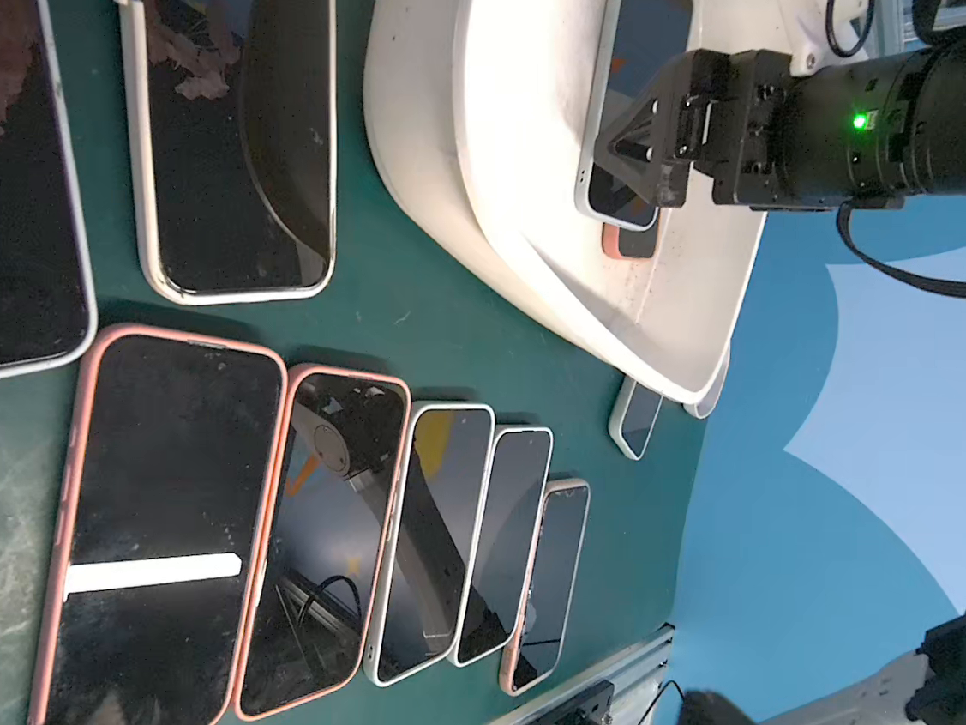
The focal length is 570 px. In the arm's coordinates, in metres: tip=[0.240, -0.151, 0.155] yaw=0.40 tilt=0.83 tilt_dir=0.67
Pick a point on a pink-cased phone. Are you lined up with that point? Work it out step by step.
Pink-cased phone: at (118, 331)
Going straight down, the gripper lands at: (95, 463)
Gap right in the picture ≈ 0.011 m
Gap up in the picture ≈ 0.039 m
Picture right, in the arm's axes = (cos(yaw), sin(yaw)) = (cos(0.40), sin(0.40)) = (0.921, 0.389)
Picture up, in the arm's axes = (-sin(yaw), cos(yaw)) = (-0.389, 0.921)
Move = gap right × picture right + gap up × picture up = 0.011 × (0.921, 0.389) + 0.039 × (-0.389, 0.921) = (-0.005, 0.040) m
Goal = tip + move = (0.240, -0.151) + (-0.005, 0.040) = (0.235, -0.111) m
Distance to move = √((-0.005)² + 0.040²) = 0.040 m
Lined up (within 0.02 m)? 0.040 ≥ 0.02, so no
